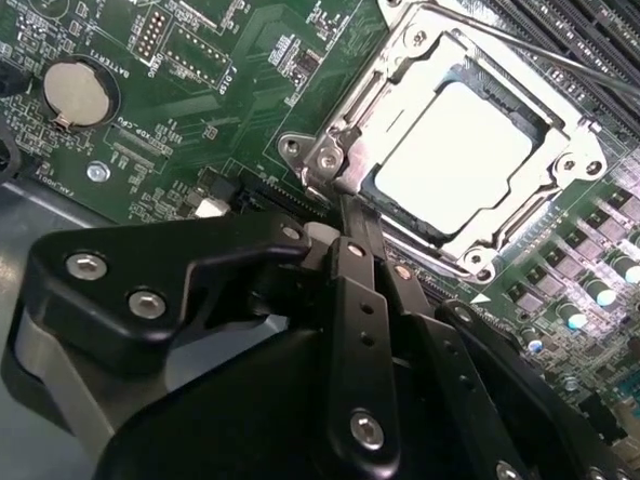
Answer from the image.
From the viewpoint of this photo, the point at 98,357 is 6.8 centimetres away.
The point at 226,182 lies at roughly 13.9 centimetres from the camera.
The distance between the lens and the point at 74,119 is 14.0 centimetres.
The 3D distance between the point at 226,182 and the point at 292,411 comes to 8.8 centimetres.
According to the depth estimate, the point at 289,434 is 6.5 centimetres from the camera.
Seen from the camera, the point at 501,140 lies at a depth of 14.3 centimetres.
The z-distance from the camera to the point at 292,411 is 6.9 centimetres.
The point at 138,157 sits 15.3 centimetres from the camera.
